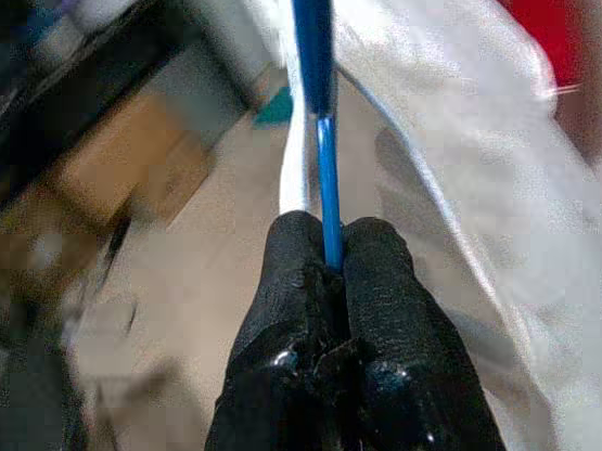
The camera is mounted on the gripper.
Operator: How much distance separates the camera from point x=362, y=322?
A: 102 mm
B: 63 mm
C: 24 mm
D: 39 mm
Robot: B
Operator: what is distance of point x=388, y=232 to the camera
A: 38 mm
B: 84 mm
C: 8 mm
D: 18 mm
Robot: B
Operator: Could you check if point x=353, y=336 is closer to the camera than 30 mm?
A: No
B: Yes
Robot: A
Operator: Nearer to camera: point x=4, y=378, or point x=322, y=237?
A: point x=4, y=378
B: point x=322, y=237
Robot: B
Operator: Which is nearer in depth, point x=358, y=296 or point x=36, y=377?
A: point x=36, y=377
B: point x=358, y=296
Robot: B
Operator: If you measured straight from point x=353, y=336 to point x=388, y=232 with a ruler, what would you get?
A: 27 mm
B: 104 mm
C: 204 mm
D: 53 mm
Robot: A
